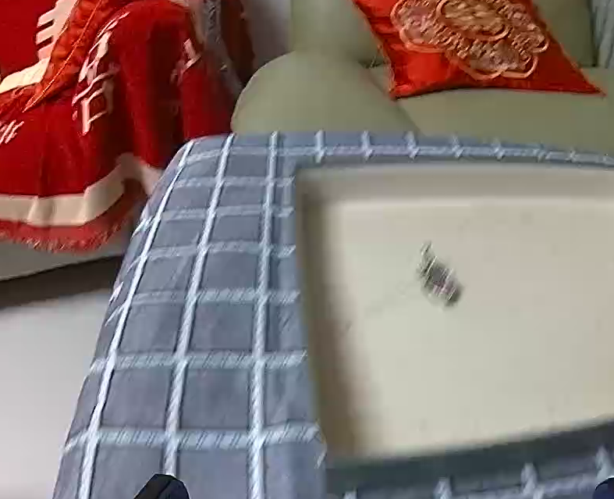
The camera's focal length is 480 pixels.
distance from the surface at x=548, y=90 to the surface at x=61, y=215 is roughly 912 mm
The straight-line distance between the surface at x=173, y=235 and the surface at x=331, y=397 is 163 mm.
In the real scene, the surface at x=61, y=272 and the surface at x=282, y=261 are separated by 1087 mm, point to point.
